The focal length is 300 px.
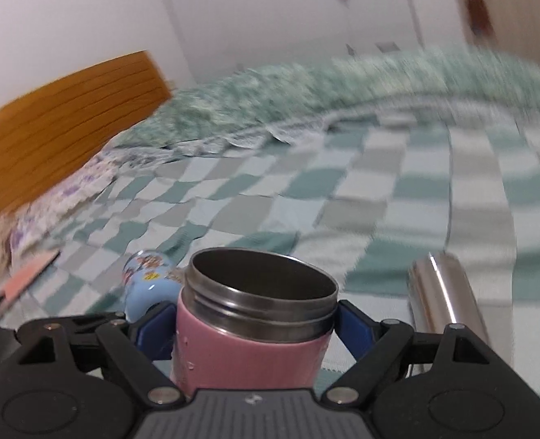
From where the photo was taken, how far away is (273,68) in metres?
1.099

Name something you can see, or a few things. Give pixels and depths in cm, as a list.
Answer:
- bedspread (377, 193): 47.6 cm

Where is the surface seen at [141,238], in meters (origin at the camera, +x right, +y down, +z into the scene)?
(-0.267, 0.038, 0.596)

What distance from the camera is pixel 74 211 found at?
36.62 inches

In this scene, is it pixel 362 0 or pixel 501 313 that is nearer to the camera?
pixel 501 313

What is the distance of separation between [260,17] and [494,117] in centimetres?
176.5

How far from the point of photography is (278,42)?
1.834 meters

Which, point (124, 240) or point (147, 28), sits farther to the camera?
point (147, 28)

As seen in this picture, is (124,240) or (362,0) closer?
(124,240)

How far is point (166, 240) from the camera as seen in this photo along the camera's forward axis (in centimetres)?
54.6

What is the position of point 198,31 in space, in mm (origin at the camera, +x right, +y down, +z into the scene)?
(-533, -1473, 2005)

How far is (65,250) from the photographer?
2.232 ft

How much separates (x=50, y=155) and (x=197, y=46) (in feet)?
4.817

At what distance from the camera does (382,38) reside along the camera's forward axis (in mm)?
1531

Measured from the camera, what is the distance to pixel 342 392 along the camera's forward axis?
5.8 cm

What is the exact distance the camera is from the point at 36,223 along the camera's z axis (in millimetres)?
829

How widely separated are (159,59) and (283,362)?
2.371 m

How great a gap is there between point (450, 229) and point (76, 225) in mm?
954
